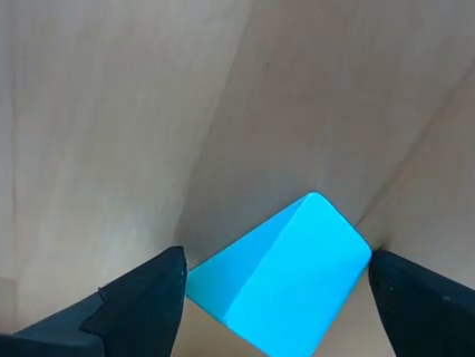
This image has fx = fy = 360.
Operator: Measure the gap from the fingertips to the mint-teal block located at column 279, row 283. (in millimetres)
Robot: 15 millimetres.
